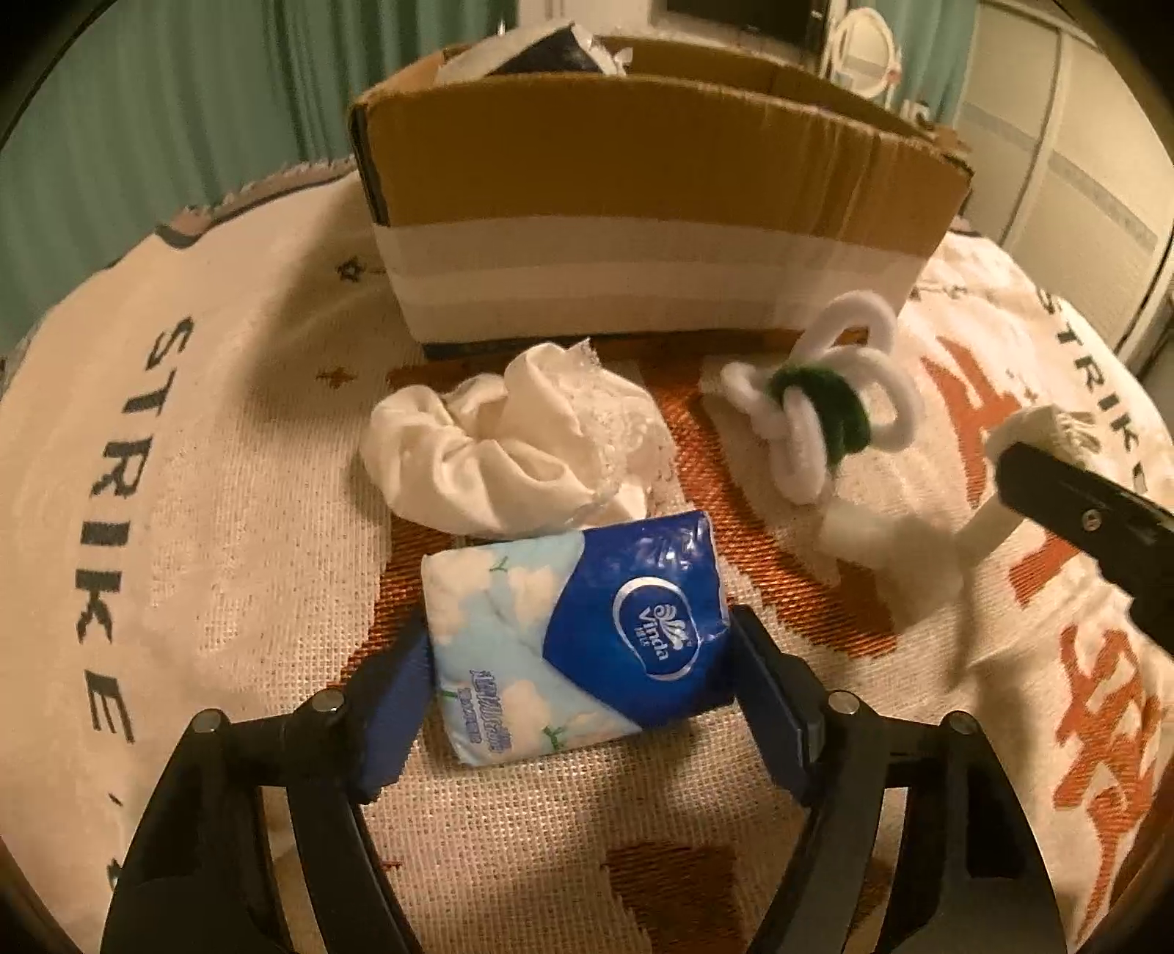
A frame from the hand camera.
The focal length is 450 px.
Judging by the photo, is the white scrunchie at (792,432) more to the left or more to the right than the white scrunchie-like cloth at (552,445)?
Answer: Right.
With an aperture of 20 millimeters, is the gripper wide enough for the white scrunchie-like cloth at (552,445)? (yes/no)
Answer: No.
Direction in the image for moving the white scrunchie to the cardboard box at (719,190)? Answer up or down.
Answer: Up.
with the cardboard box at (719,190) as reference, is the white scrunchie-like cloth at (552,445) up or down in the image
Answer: Down.
